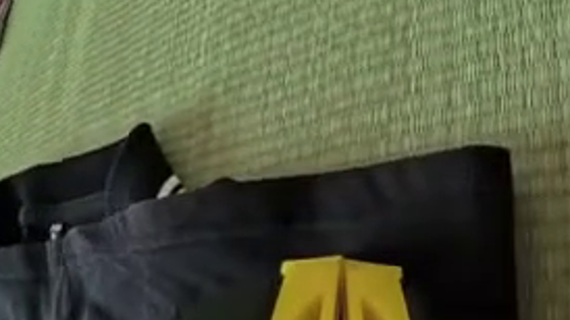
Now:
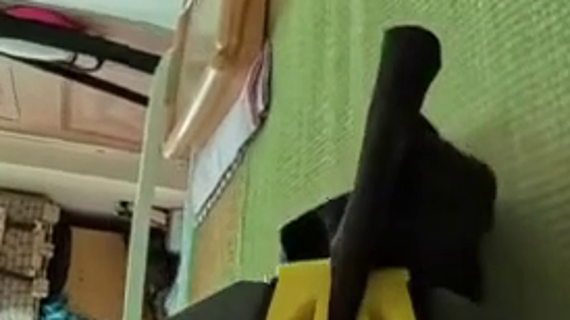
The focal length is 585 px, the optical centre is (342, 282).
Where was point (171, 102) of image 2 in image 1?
out of view
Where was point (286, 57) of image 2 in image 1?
out of view
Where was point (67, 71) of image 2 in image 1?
out of view
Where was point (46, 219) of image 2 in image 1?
out of view
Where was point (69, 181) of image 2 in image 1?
out of view
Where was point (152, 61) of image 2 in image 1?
out of view
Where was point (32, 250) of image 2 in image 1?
out of view
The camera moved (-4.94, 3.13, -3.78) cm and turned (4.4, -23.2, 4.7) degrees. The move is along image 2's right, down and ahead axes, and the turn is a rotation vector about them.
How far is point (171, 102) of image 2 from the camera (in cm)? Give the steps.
In image 1: out of view, so can't triangulate
Estimated depth ≈ 103.7 cm
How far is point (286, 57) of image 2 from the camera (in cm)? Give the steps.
In image 1: out of view, so can't triangulate
Estimated depth ≈ 68.2 cm
